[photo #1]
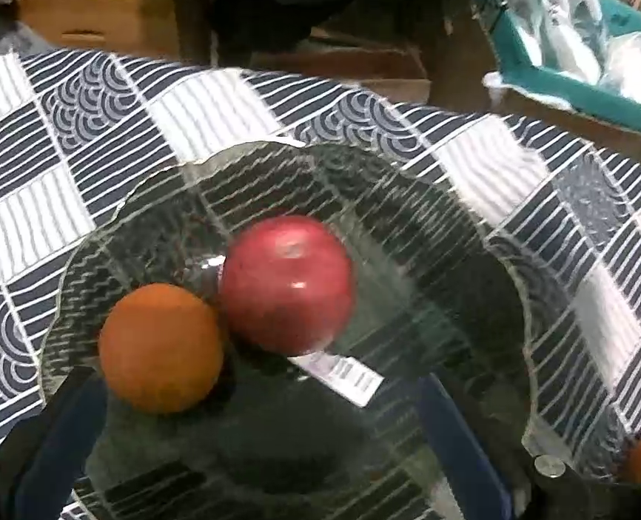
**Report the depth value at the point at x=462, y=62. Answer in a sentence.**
That's 57.6 centimetres.

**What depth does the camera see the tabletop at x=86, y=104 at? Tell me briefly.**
Roughly 29.9 centimetres from the viewpoint.

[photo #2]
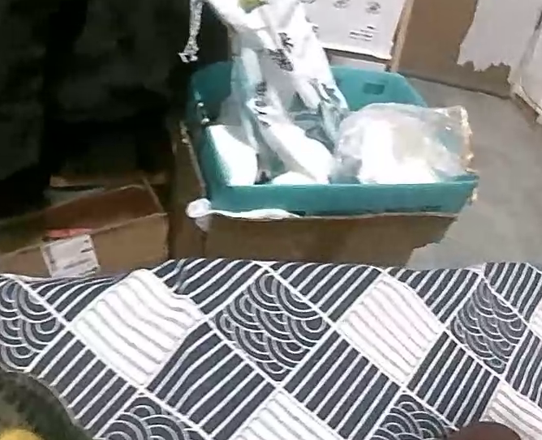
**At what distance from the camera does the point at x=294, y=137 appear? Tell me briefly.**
Estimated at 61.5 centimetres.

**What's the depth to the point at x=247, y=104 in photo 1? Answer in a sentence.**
Its depth is about 30.9 centimetres.

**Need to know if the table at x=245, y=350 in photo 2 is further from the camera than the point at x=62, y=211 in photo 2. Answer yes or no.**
no

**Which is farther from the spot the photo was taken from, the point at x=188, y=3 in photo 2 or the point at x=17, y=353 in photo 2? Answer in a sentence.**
The point at x=188, y=3 in photo 2 is farther.

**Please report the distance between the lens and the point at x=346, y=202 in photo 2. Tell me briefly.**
About 58.3 centimetres from the camera.

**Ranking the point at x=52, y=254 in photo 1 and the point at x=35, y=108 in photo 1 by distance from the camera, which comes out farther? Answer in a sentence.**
I think the point at x=35, y=108 in photo 1.

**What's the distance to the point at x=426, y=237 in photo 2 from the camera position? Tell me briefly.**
68.4 centimetres from the camera.

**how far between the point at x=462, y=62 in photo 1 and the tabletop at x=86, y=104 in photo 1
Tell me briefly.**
Approximately 49.7 centimetres.

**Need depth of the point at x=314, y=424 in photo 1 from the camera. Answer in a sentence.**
The point at x=314, y=424 in photo 1 sits about 23.7 centimetres away.

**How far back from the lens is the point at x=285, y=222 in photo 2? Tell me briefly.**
Estimated at 57.9 centimetres.

